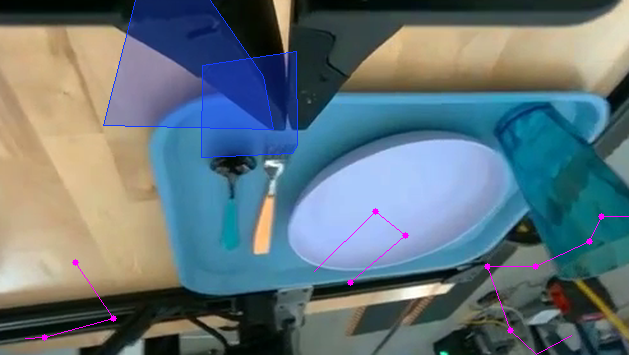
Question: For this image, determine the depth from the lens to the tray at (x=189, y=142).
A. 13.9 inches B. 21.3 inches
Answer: A

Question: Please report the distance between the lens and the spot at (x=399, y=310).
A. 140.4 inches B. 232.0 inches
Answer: A

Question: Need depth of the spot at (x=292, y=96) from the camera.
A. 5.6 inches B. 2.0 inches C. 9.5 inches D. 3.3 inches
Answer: D

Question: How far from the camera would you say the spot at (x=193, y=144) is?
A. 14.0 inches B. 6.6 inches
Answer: A

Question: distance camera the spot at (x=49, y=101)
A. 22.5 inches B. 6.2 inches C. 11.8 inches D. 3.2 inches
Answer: C

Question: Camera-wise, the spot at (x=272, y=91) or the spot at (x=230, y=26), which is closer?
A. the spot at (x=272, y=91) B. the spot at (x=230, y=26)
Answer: B

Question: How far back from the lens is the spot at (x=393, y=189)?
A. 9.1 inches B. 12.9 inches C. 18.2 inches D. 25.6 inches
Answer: C

